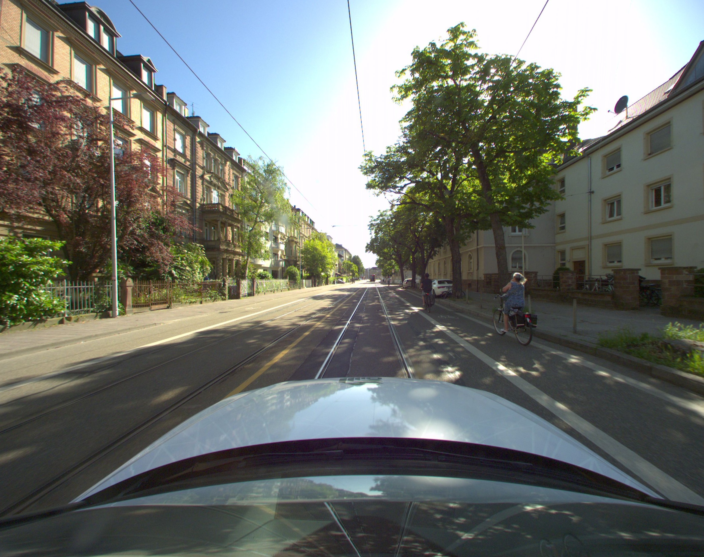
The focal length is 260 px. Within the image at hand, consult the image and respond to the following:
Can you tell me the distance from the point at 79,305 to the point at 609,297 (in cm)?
2152

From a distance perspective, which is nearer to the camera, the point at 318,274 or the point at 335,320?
the point at 335,320

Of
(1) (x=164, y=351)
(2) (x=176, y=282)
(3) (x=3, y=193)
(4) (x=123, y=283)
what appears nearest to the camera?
(1) (x=164, y=351)

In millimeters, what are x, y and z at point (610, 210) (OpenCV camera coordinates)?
(17061, -4420, 17684)

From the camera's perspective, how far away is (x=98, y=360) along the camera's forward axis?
17.3 ft

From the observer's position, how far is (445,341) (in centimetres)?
645

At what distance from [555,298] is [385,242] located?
2659cm

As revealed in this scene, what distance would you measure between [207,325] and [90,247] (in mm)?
6433

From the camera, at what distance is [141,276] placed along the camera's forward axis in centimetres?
1682

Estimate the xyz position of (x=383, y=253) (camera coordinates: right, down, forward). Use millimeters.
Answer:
(4851, -4156, 47811)

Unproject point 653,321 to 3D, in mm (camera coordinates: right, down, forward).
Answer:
(8708, 1288, 7740)

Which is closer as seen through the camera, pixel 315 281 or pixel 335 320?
pixel 335 320

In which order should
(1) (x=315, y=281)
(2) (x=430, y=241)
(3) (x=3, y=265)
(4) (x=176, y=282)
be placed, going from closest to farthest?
(3) (x=3, y=265) → (4) (x=176, y=282) → (2) (x=430, y=241) → (1) (x=315, y=281)

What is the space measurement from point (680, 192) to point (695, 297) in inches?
375

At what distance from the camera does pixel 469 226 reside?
17.4 meters

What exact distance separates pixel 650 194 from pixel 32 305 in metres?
28.0

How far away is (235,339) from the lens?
22.9 ft

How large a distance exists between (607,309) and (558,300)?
3.30 m

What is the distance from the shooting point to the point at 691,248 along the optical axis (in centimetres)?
1293

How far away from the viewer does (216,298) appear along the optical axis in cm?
1764

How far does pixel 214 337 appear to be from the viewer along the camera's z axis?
723 cm

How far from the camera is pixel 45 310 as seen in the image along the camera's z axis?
832 centimetres

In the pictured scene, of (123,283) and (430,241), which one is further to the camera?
(430,241)
